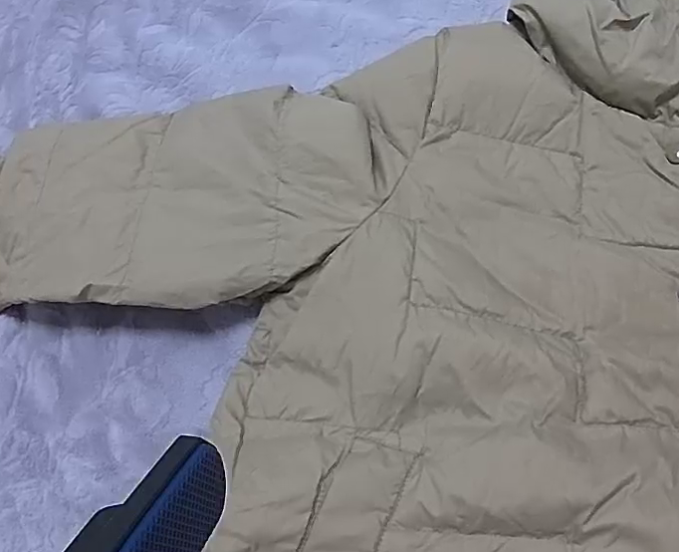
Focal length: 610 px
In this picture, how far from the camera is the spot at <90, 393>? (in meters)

The depth is 0.378 meters.

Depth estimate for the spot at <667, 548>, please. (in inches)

Somewhere near 9.4 inches.

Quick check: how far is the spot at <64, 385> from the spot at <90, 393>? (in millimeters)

Just about 24 millimeters.

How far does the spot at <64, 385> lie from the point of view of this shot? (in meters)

About 0.385 meters from the camera.

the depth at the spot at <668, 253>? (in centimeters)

Around 30.4 centimeters.

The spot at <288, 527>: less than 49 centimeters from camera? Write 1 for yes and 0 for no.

1

